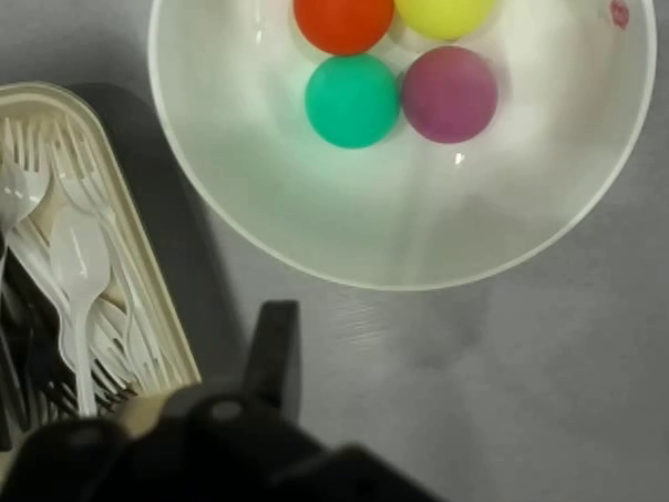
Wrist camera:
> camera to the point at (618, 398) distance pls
0.440 m
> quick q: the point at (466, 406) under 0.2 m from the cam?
No
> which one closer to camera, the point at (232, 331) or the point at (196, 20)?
The point at (196, 20)
